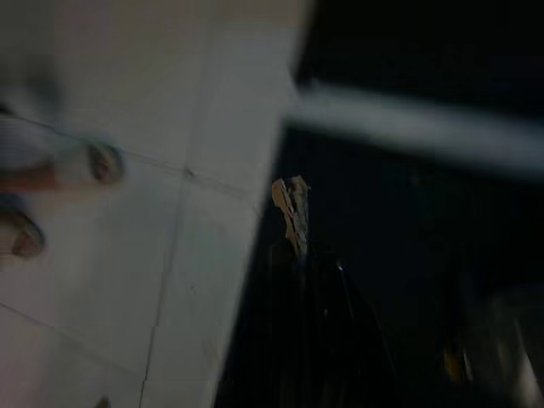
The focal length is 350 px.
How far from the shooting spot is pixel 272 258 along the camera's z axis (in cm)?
8.8

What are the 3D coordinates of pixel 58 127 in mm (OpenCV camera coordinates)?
(-549, -189, 869)

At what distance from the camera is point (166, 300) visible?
0.863 metres

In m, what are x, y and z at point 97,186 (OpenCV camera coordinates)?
(-0.443, -0.041, 0.857)

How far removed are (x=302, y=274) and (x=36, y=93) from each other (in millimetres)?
1027

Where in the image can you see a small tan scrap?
(291, 205)

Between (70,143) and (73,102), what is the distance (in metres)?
0.101

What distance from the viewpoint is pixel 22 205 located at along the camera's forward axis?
0.882 metres

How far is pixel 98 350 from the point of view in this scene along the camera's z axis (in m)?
0.940

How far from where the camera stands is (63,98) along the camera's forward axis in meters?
0.858

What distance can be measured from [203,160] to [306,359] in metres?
0.731

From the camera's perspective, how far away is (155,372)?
921 mm

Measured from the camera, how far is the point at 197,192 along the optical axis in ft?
2.573

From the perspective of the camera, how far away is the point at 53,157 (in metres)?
0.851

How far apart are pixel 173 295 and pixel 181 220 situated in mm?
194
